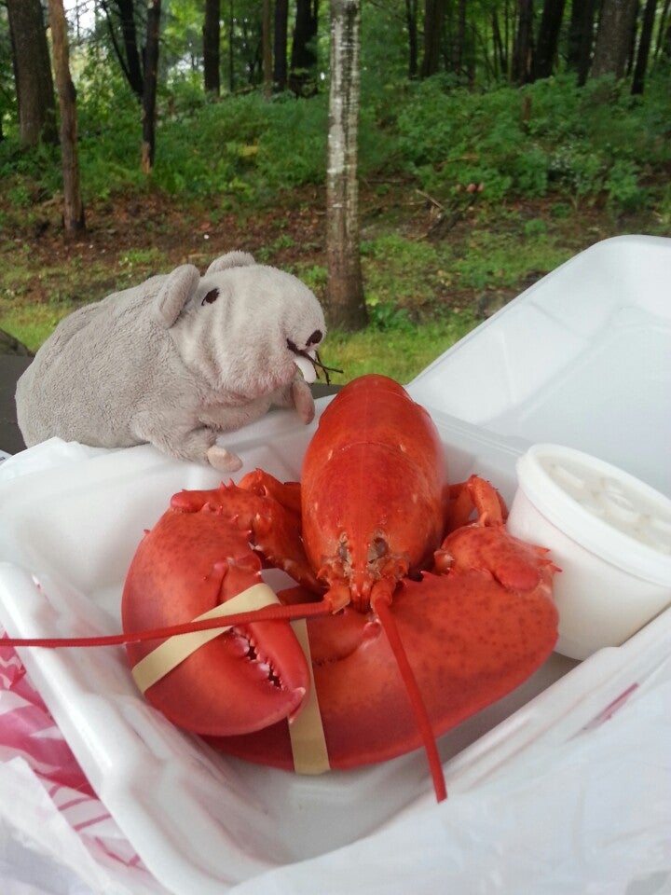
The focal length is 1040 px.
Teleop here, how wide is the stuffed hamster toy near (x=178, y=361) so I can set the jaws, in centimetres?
About 10.8 centimetres across.
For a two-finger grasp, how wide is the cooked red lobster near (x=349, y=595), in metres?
It measures about 0.188 metres.
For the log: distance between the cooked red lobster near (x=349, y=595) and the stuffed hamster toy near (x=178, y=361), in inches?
About 7.4 inches apart.
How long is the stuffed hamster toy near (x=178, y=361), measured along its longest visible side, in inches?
Somewhere around 7.0 inches.
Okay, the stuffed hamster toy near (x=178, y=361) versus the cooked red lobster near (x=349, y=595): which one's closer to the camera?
Should be the cooked red lobster.
